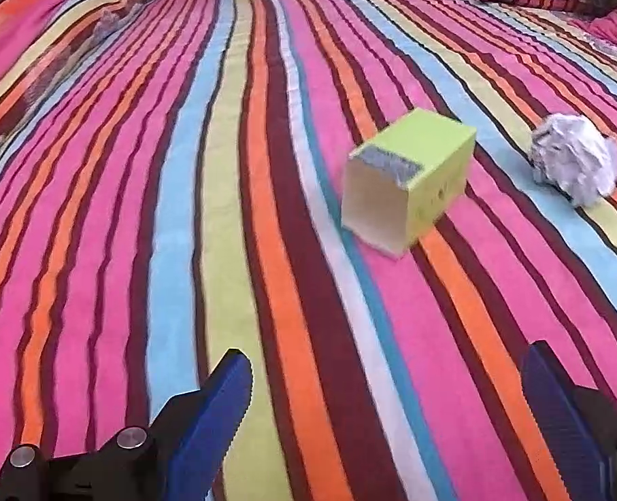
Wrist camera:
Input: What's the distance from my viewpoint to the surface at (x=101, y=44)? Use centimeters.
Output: 76.9 centimeters.
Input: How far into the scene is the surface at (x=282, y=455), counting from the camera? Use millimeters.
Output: 183 millimeters.
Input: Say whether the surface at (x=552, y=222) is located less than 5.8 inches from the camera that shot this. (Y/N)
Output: N.
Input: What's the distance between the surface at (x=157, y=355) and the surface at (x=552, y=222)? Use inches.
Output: 11.0 inches.
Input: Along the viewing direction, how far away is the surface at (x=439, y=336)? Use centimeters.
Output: 21.9 centimeters.
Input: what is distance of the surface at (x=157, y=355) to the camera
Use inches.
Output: 9.0 inches.
